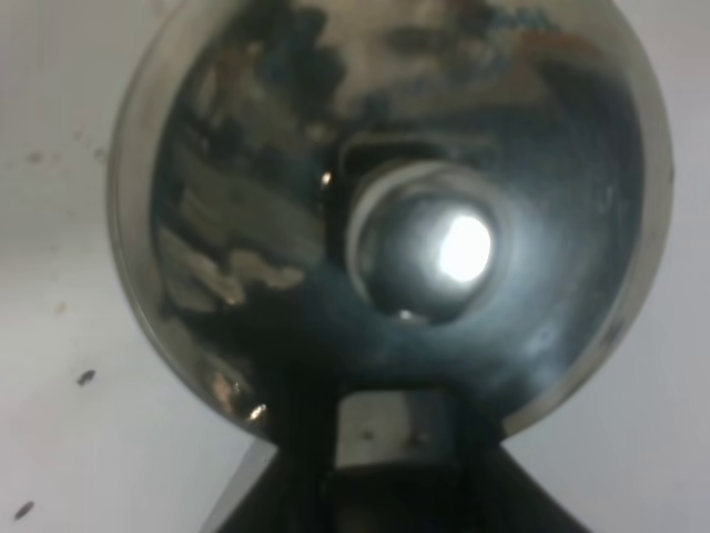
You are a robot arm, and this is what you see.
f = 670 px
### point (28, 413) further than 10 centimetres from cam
Yes.

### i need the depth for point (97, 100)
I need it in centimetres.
Depth: 18.9 centimetres.

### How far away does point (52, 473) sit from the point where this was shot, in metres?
About 0.289 metres.

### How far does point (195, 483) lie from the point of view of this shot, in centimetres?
Maybe 42.8 centimetres.

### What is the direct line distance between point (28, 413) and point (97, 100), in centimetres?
I get 12.8 centimetres.

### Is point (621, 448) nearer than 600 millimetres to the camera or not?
Yes.

